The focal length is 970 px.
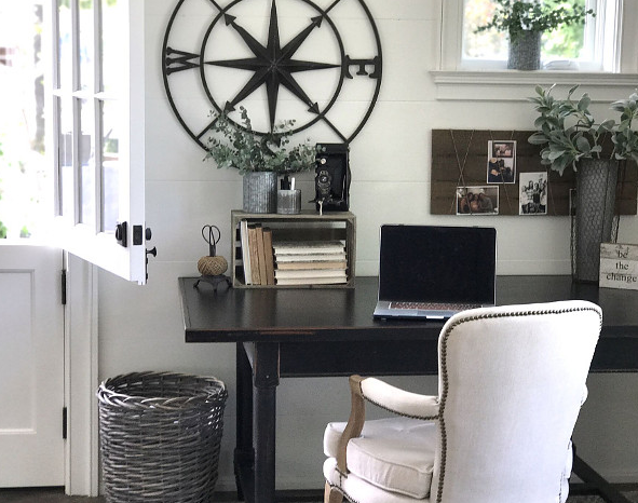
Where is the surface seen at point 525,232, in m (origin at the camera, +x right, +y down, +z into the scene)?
(0.73, -0.07, 3.43)

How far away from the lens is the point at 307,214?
10.3 feet

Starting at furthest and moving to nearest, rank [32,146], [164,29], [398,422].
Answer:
[32,146], [164,29], [398,422]

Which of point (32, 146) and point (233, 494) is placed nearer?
point (233, 494)

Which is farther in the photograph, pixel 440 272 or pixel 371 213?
pixel 371 213

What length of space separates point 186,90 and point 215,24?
24cm

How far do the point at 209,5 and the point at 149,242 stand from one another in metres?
0.81

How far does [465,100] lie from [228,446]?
1466mm

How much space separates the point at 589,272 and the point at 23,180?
12.1ft

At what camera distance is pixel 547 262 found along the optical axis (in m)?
3.46

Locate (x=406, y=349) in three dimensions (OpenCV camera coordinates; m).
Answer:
(0.24, 0.26, 2.62)

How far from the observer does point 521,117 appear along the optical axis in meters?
3.38

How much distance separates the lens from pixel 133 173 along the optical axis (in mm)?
2684

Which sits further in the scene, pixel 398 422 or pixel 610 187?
pixel 610 187

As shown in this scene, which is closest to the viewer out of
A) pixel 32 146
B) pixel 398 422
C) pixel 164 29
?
pixel 398 422

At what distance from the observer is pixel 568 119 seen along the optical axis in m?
3.40

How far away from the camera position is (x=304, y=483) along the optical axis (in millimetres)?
3479

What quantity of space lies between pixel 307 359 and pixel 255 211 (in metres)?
0.70

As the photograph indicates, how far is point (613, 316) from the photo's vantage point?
271 centimetres

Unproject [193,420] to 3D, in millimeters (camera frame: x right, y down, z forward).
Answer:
(-385, 520, 2995)

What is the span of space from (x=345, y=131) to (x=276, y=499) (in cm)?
126

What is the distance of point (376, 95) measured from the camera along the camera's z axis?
330cm

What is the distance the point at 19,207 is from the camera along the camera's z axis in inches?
224
